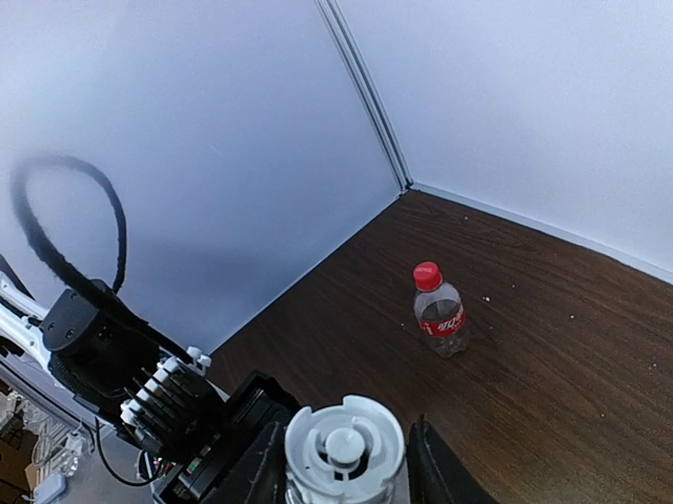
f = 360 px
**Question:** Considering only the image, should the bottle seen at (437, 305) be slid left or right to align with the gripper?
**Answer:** left

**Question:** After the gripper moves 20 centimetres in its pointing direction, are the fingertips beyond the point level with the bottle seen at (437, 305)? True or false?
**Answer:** false

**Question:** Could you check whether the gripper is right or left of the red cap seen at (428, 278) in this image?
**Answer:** left

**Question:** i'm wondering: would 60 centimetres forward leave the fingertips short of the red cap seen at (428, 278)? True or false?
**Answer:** false

